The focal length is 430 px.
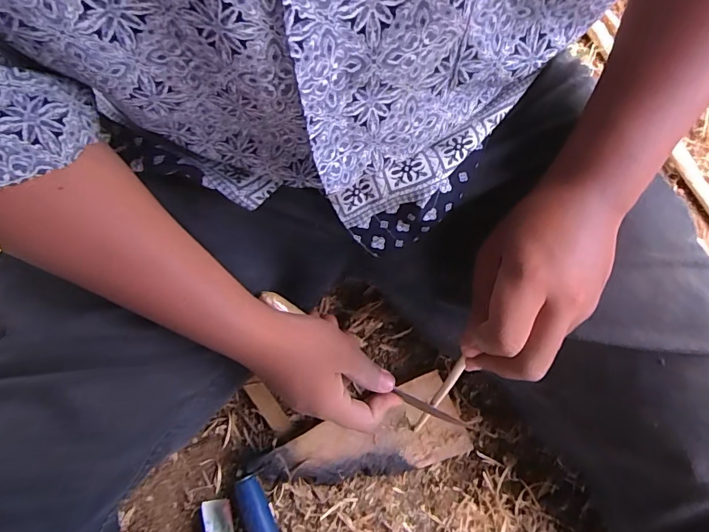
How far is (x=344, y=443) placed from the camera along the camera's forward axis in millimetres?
419

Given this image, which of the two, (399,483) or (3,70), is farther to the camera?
(399,483)

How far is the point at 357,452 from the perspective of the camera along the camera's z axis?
41.7cm

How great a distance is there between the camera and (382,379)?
1.197ft

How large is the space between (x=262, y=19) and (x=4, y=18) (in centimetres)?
10.3

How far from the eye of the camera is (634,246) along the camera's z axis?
1.022ft

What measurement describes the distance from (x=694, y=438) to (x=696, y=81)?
24.0 centimetres

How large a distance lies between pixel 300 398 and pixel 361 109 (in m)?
0.213

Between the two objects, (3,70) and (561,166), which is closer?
(3,70)

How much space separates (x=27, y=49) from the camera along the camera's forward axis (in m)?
0.198

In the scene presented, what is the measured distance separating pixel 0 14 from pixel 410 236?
0.837 ft

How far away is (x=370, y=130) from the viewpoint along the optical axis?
24.9 cm

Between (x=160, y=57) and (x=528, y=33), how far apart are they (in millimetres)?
194

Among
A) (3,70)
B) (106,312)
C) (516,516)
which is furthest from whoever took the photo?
(516,516)

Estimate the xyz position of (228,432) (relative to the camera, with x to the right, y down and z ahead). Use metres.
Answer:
(-0.130, 0.171, 0.443)

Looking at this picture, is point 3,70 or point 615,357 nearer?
point 3,70

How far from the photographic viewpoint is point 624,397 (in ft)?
1.046

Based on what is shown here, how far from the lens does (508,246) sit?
0.277 m

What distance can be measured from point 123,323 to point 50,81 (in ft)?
0.504

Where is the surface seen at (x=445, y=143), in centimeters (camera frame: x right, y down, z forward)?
(6.1, -8.2, 28.9)

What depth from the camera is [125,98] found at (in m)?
0.231

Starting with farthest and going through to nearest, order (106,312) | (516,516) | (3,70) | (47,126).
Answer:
(516,516) → (106,312) → (47,126) → (3,70)

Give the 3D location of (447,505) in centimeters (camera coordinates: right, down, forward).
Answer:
(9.1, 23.5, 42.2)
